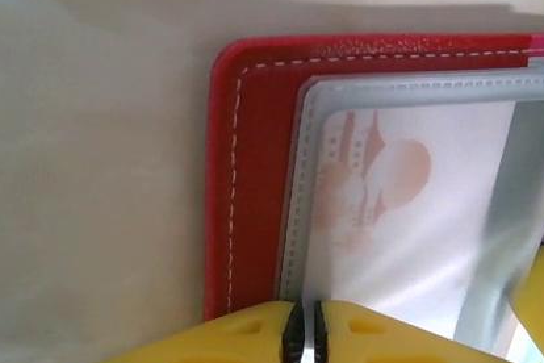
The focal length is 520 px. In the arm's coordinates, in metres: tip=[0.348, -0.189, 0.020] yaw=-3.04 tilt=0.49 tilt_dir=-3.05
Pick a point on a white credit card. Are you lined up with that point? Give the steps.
White credit card: at (415, 196)
Where the gripper would land: (305, 323)
Error right in the image ~ 0.021 m
Error up in the image ~ 0.021 m
Image right, in the arm's axes = (cos(yaw), sin(yaw)) = (cos(-3.04), sin(-3.04)) = (-0.995, -0.101)
Image up, in the arm's axes = (-sin(yaw), cos(yaw)) = (0.101, -0.995)
Move = error right * image right + error up * image up = 0.021 * (-0.995, -0.101) + 0.021 * (0.101, -0.995) = (-0.019, -0.023) m
Goal = tip + move = (0.348, -0.189) + (-0.019, -0.023) = (0.329, -0.212) m
Distance to move = sqrt((-0.019)**2 + (-0.023)**2) = 0.030 m
Lined up (within 0.02 m)? 0.030 >= 0.02, so no
